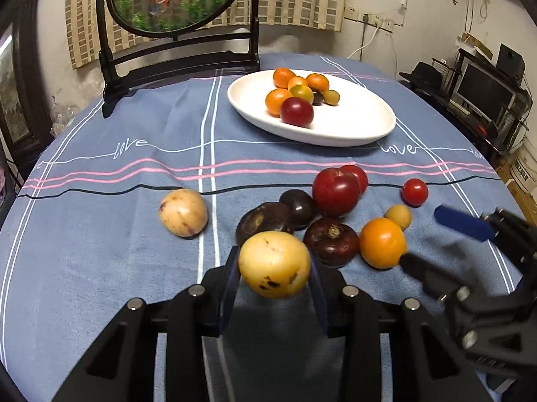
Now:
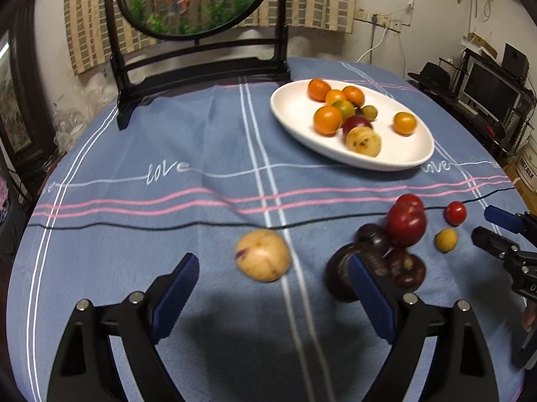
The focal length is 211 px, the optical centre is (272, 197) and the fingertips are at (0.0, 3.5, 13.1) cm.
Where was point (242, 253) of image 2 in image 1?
[162, 206]
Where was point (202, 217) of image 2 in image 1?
[144, 181]
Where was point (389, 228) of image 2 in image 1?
[314, 195]
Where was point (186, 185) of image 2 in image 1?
[140, 157]
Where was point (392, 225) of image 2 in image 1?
[316, 192]
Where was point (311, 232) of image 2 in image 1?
[236, 197]
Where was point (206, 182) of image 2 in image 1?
[156, 154]
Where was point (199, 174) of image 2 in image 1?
[153, 148]
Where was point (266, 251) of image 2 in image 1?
[179, 204]
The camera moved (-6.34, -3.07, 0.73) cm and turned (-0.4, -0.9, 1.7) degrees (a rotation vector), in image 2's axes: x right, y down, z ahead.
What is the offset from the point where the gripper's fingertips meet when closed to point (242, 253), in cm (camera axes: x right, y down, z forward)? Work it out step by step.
Same point in image 1: (162, 206)
Lens distortion: too large to triangulate
Depth by eye ≈ 14.4 cm
Right of the camera ≈ -2.1 cm
Down from the camera ≈ 4.0 cm
Offset = (right, down, depth) − fingertips = (-2.1, 4.0, 14.4) − (0.0, 3.5, 13.1) = (-2.1, 0.5, 1.3) cm
If I closed now, would that point be between the fingertips? maybe
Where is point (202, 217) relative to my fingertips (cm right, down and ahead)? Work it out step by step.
Same point in image 1: (144, 181)
Lens distortion: too large to triangulate
Depth by eye ≈ 17.7 cm
Right of the camera ≈ -6.1 cm
Down from the camera ≈ 1.8 cm
Offset = (right, down, depth) − fingertips = (-6.1, 1.8, 17.7) − (0.0, 3.5, 13.1) = (-6.1, -1.7, 4.6) cm
If I closed now, would that point be between the fingertips? no
